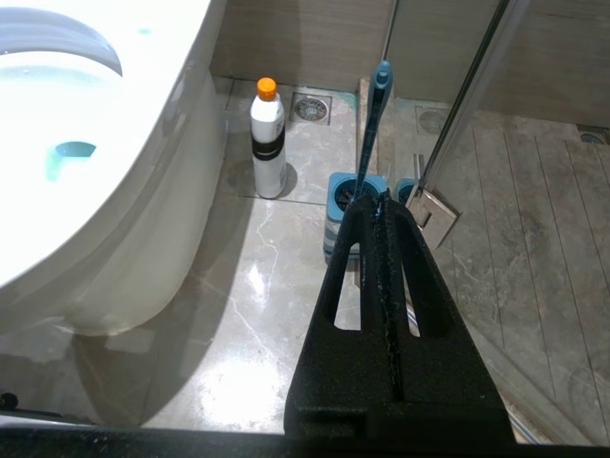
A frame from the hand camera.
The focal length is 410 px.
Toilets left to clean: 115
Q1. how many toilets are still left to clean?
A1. 115 toilets

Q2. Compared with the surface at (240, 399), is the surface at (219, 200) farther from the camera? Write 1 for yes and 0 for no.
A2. 1

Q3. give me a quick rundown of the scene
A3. This is a bathroom with a white toilet on the left and a glass partition on the right, over grey tiled flooring. A white item with an orange top stands near a floor drain, and a blue container with a long blue handle sticking out is by the glass. A black gripper reaches in from the bottom of the view.

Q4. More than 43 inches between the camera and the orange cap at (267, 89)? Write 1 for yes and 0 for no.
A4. 0

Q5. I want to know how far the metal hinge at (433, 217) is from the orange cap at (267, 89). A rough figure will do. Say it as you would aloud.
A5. Fourteen inches.

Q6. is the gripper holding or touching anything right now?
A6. The black fingers overlap the blue holder and its long handle in the view, but I can't tell whether they're touching or gripping it.

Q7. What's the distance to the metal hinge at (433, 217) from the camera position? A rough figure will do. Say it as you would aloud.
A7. Twenty-one inches.

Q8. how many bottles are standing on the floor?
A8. There is one bottle on the floor.

